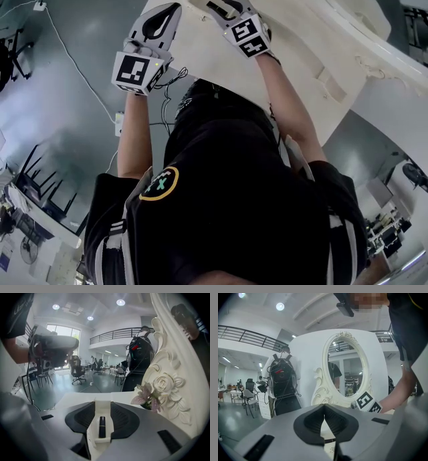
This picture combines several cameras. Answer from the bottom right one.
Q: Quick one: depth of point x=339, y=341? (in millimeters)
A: around 486 millimeters
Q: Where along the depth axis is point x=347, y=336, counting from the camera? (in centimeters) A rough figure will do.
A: around 46 centimeters
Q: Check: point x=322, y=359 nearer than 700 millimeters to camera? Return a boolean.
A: true
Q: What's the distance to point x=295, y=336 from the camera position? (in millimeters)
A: around 3519 millimeters
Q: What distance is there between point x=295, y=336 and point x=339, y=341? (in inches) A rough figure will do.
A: around 193 inches
